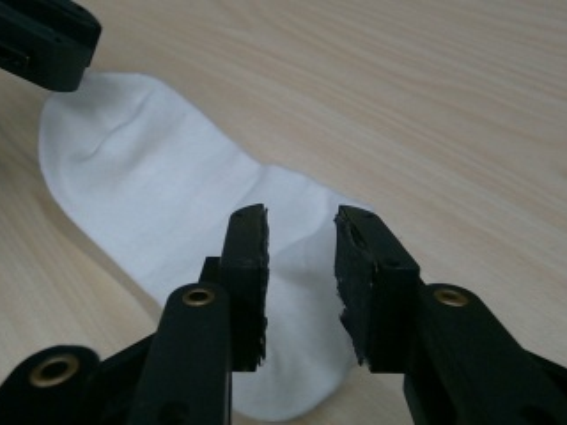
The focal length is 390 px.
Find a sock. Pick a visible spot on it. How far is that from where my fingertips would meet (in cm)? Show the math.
Where the fingertips would meet: at (297, 234), depth ≈ 11.2 cm
Sock: at (151, 177), depth ≈ 18.6 cm
Forward = object depth − fingertip depth = 18.6 − 11.2 = 7.4 cm
Right of the fingertips ≈ -6.5 cm
Down from the fingertips ≈ -2.3 cm
Distance = √(forward² + right² + down²) = √(7.4² + (-6.5)² + (-2.3)²) = 10.1 cm
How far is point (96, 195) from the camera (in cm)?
18.3
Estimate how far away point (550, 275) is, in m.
0.156
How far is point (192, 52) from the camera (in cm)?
25.2
